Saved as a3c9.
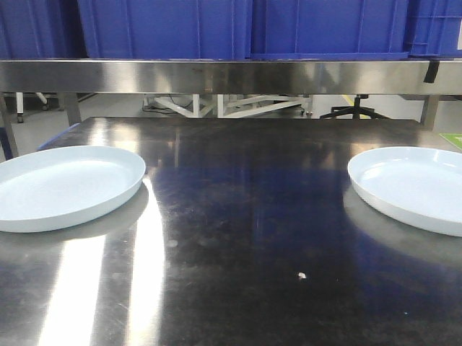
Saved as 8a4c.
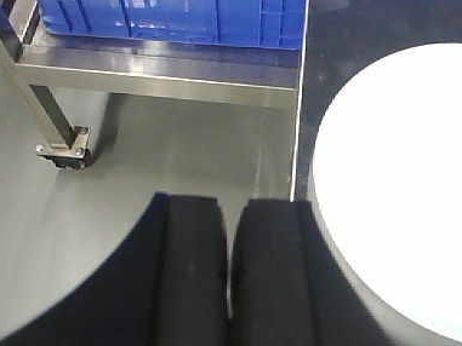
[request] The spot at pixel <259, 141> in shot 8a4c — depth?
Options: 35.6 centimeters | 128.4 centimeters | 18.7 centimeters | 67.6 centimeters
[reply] 128.4 centimeters
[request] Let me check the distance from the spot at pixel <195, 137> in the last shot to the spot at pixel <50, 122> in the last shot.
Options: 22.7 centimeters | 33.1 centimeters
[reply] 33.1 centimeters
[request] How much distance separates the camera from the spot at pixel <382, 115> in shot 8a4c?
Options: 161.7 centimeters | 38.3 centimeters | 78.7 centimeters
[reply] 38.3 centimeters
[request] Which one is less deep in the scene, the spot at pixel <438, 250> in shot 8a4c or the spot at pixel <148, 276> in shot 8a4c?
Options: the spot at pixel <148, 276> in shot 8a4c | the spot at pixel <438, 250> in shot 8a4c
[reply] the spot at pixel <148, 276> in shot 8a4c
